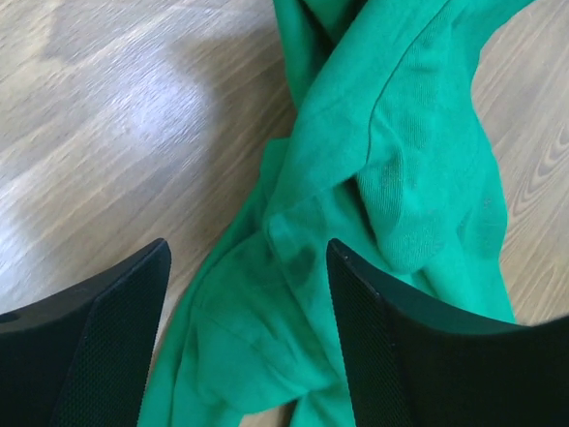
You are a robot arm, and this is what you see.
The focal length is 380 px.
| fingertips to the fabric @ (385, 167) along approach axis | 1.8 centimeters |
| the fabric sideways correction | 5.3 centimeters to the right |
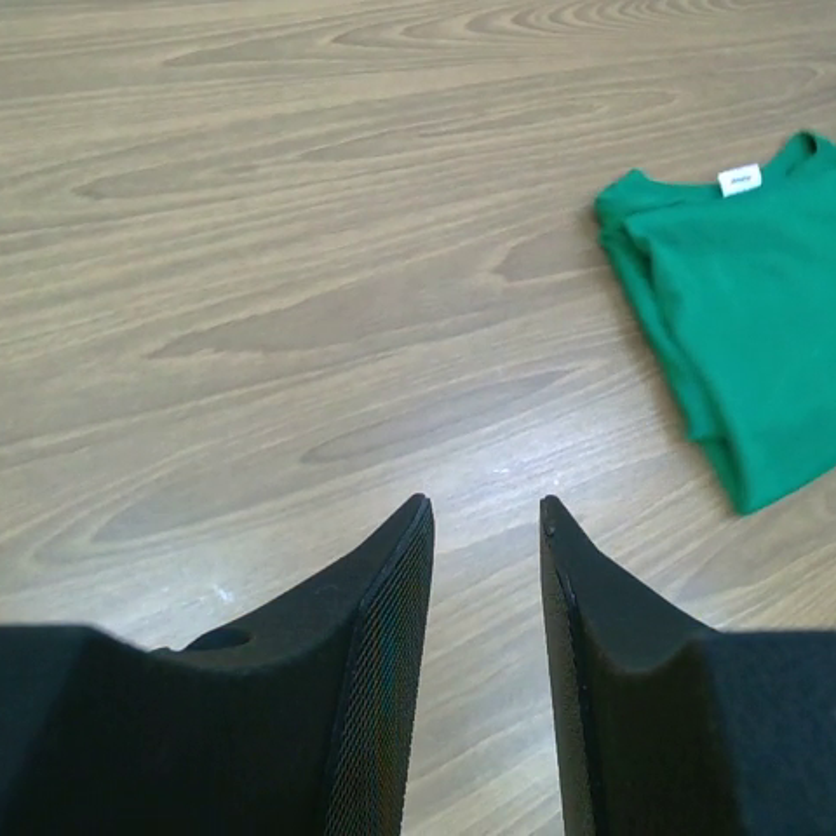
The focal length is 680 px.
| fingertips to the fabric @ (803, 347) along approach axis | 24.0 centimeters |
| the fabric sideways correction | 19.8 centimeters to the right |
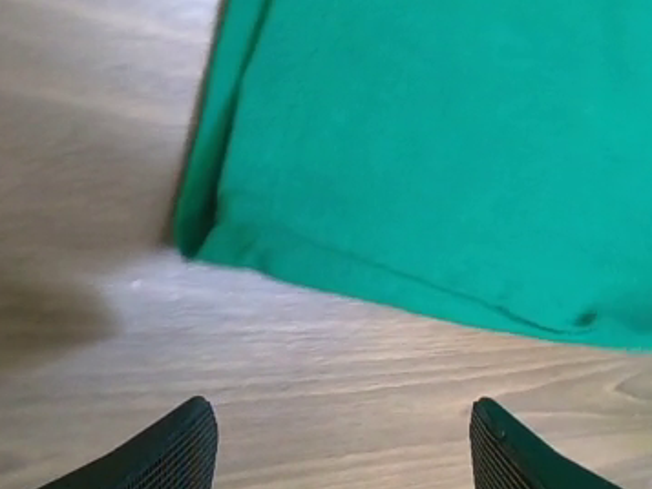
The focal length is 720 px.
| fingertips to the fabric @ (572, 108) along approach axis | 11.4 centimeters |
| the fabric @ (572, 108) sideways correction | 7.1 centimeters to the right |
